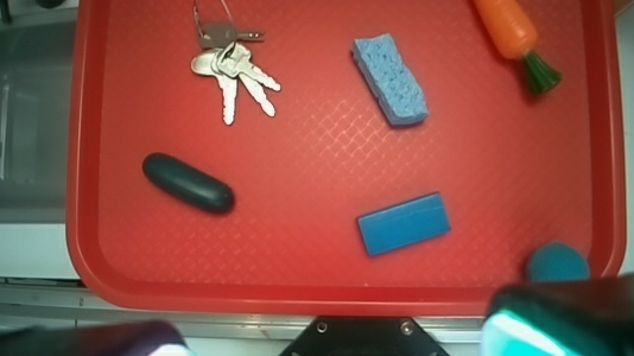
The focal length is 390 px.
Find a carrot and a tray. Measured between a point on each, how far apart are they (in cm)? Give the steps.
Carrot: pixel (512, 31), depth ≈ 27.8 cm
Tray: pixel (525, 170), depth ≈ 29.3 cm
Offset across the image ≈ 10.1 cm
Depth offset = 29.3 − 27.8 = 1.5 cm
Distance = √(offset across the image² + depth offset²) = √(10.1² + 1.5²) = 10.2 cm
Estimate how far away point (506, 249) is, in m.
0.291
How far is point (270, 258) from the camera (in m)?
0.289
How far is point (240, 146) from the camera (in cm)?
29.2
